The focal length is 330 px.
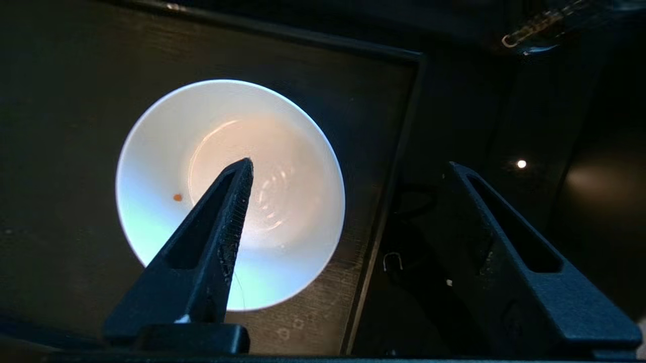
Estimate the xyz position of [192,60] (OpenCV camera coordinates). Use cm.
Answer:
(-8.8, -8.0, 21.7)

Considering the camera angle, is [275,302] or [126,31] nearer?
[275,302]

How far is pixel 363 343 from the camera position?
22.8 centimetres

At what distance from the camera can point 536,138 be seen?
0.213m

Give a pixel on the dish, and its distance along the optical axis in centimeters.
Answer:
(283, 191), 21.3 centimeters

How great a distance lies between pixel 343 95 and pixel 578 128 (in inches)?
6.08

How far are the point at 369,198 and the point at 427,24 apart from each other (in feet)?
0.395

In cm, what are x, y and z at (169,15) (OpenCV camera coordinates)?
(-10.3, -11.0, 21.5)

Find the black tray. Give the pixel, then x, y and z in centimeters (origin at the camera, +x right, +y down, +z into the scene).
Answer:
(60,126), at (-18.9, -3.9, 23.2)

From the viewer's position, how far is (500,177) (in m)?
0.215

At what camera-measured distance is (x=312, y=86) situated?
210mm

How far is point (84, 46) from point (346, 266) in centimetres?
23.6

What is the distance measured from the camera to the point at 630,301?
0.211 metres

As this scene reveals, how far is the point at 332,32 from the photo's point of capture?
0.214m

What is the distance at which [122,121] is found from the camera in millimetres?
226

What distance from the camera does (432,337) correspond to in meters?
0.225

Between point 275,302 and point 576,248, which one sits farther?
point 576,248

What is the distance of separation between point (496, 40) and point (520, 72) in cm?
2.6
